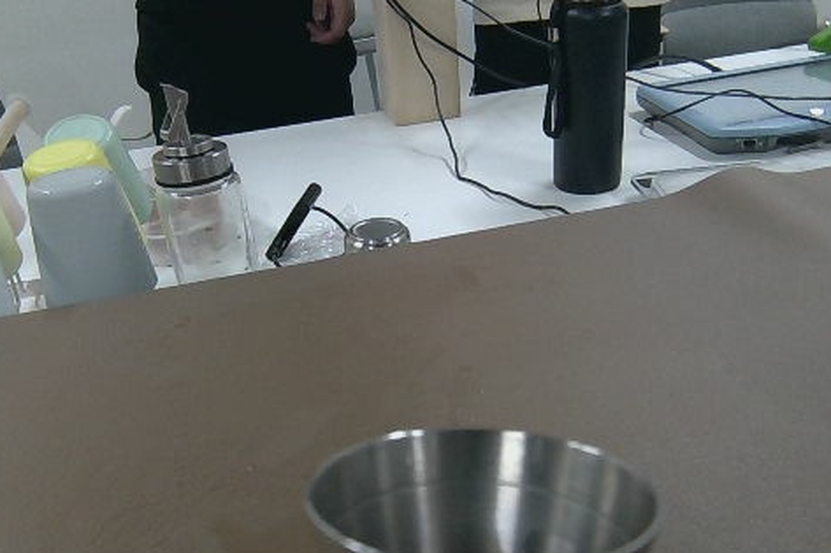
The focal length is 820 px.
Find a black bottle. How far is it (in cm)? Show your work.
Pixel: (587, 34)
Edge pixels: (552, 71), (624, 74)
Span in pixels = sqrt((624 - 552)^2 + (74 - 71)^2) = 72 px
True span: about 6.9 cm
Depth = focal length * true span / span in pixels = 820 * 6.9 / 72 = 78.6 cm
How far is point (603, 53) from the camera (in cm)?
77.4
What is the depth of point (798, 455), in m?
0.33
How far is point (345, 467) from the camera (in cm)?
21.1
